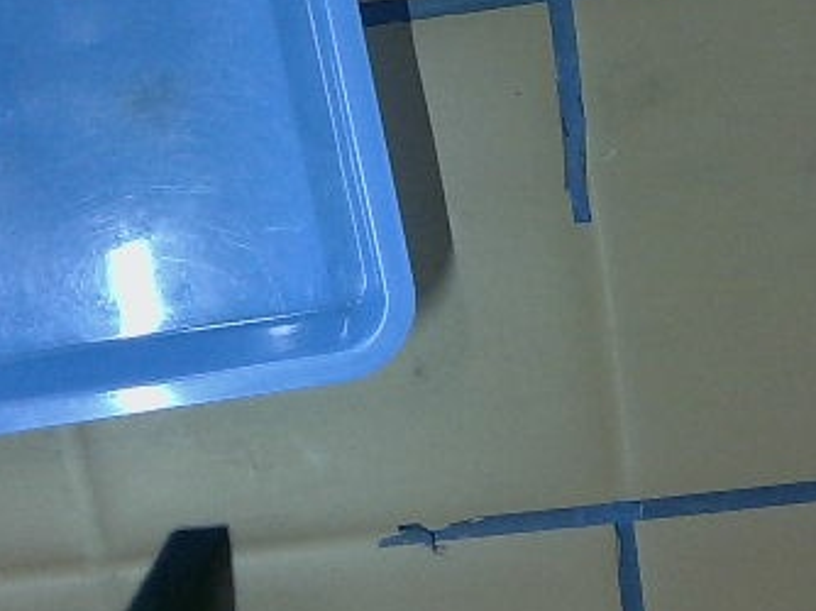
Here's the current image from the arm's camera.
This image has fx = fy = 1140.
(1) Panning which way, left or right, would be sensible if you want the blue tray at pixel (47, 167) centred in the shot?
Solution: Left
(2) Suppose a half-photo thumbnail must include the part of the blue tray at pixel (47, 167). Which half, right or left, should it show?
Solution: Left
